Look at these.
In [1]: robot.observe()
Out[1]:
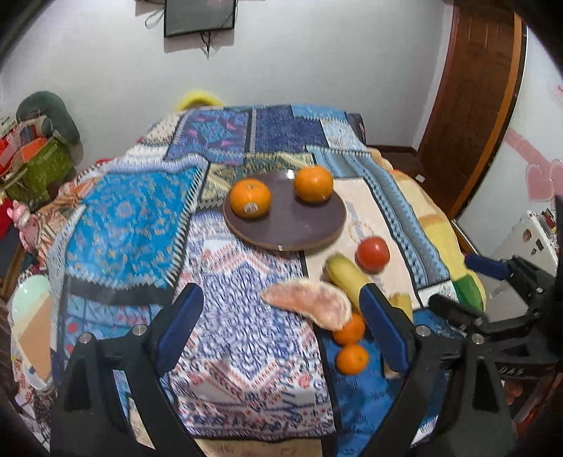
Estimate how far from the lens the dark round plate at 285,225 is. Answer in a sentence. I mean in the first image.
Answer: The dark round plate at 285,225 is at a depth of 32.6 centimeters.
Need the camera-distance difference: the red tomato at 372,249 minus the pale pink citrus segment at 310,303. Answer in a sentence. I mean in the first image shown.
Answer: With the pale pink citrus segment at 310,303 set to zero depth, the red tomato at 372,249 sits at 5.3 centimeters.
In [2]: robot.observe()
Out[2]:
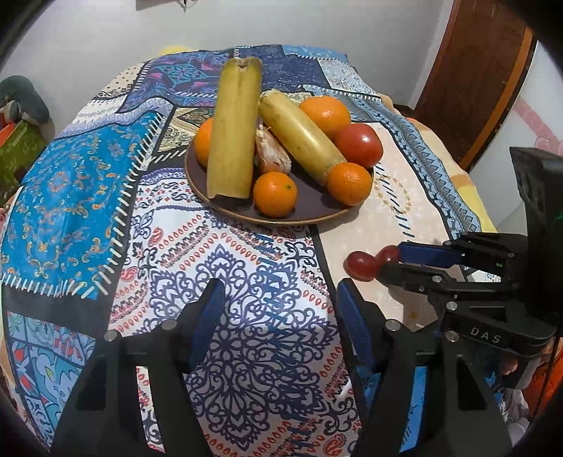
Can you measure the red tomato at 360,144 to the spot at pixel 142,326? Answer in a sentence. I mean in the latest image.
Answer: The spot at pixel 142,326 lies at a distance from the red tomato at 360,144 of about 23.1 centimeters.
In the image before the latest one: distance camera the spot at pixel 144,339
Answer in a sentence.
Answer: The spot at pixel 144,339 is at a depth of 6.0 centimeters.
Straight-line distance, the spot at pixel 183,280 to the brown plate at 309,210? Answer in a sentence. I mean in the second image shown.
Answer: Measured in 3D, the distance from the spot at pixel 183,280 to the brown plate at 309,210 is 11.2 centimeters.
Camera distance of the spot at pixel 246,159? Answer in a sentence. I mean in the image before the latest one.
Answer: The estimated depth of the spot at pixel 246,159 from the camera is 46.9 centimeters.
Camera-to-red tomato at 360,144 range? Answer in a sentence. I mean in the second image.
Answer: The red tomato at 360,144 is at a depth of 18.0 centimeters.
